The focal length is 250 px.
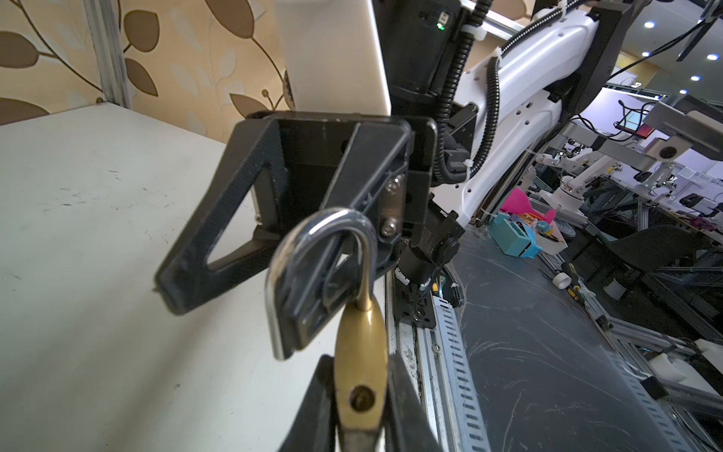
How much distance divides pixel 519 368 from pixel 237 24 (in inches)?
32.48

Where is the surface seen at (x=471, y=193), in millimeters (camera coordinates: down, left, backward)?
(-44, -159, -360)

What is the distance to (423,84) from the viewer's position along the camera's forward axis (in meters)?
0.167

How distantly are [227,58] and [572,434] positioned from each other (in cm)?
90.4

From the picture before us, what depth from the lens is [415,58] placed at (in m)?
0.159

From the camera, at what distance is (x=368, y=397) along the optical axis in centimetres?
7.1

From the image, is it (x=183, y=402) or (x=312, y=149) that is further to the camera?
(x=183, y=402)

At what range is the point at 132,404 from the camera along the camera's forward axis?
22.8cm

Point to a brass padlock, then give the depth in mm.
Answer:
(362,353), 77 mm

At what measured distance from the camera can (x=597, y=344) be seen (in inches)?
19.89

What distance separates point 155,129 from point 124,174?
189mm

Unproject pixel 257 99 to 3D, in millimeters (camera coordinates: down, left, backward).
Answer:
(-295, 258, -628)

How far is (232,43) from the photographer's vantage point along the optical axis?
569 millimetres

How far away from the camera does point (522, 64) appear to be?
26.0 cm

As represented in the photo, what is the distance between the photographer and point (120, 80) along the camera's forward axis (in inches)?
24.03

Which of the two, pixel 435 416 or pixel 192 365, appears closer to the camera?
pixel 192 365

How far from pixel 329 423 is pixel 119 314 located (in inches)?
13.22

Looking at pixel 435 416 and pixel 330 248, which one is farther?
pixel 435 416
